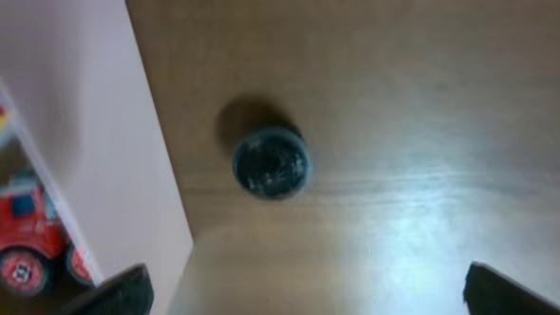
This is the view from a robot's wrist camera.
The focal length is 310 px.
### How far across, left or right, is the toy car near (34, 243) from the jaws?
A) 16 centimeters to the right B) 16 centimeters to the left
B

### Teleop check — nudging the hand 4 centimeters forward, would it still be short of the toy car near (34, 243)?
A) Yes B) No
A

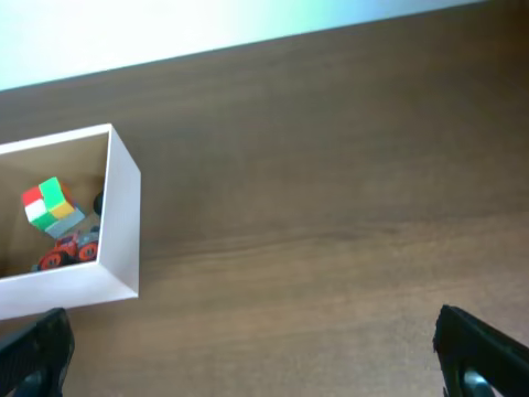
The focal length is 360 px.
### How far across, left or right, is the multicoloured cube from the jaws?
A) 24 centimeters to the left B) 24 centimeters to the right
A

### Teleop check — nudging the hand 10 centimeters forward, would it still be short of the multicoloured cube?
A) Yes B) No
A

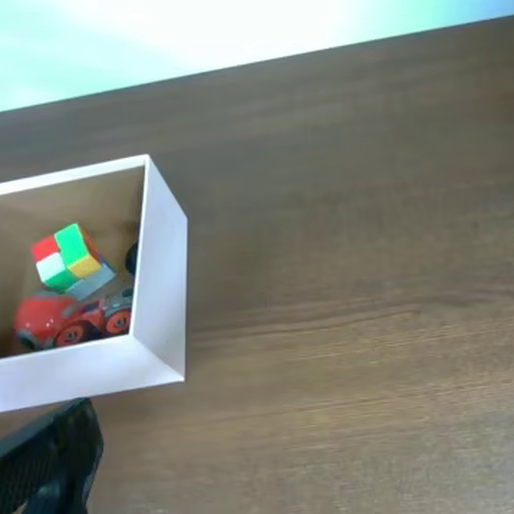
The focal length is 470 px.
### How far across, left or right, is the toy car near (59, 322) from the jaws?
A) 24 centimeters to the left B) 24 centimeters to the right
A

### Teleop check — nudging the hand 50 centimeters forward, would it still be short of the multicoloured cube?
A) No B) Yes
A

